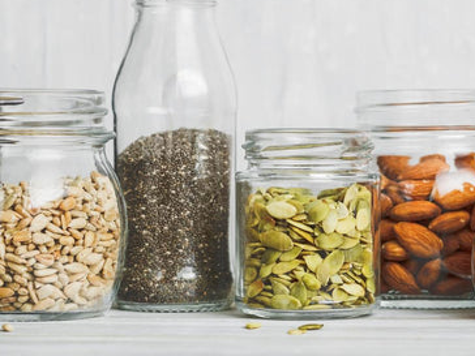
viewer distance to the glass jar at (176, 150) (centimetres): 79
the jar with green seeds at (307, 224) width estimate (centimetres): 7
